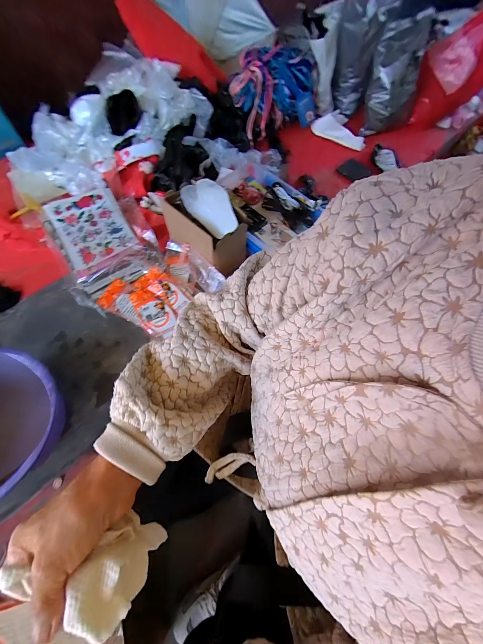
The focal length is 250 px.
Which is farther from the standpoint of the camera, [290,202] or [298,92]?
[298,92]

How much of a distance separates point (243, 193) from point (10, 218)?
71.8 centimetres

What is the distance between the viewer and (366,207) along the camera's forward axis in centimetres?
16.1

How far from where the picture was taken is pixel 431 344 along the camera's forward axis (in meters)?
0.130

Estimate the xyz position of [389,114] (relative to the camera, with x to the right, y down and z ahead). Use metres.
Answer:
(0.626, -0.877, 1.075)

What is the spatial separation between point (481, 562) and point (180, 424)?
0.200 metres

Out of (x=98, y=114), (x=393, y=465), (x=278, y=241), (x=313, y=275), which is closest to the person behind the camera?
(x=393, y=465)

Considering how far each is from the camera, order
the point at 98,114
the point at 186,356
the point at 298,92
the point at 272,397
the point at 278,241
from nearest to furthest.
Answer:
the point at 272,397
the point at 186,356
the point at 278,241
the point at 98,114
the point at 298,92

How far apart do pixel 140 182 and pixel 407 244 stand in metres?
0.890

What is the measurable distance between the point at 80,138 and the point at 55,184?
18.0 cm

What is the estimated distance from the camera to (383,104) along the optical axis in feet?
3.455

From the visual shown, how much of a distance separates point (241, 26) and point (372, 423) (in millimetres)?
1788

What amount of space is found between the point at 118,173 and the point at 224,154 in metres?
0.358

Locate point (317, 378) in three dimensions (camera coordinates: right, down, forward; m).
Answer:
(0.056, 0.041, 0.185)

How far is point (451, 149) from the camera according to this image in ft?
4.108

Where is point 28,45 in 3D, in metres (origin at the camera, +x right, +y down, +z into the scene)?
(-0.747, -0.968, 0.890)

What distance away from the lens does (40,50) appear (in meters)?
0.913

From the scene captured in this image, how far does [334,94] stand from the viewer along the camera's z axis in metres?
1.156

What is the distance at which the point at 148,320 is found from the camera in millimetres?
666

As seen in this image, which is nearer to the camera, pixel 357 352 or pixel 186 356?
pixel 357 352

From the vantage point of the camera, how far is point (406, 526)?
128mm

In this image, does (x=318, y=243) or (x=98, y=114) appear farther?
(x=98, y=114)

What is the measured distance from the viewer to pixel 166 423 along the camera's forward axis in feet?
0.731
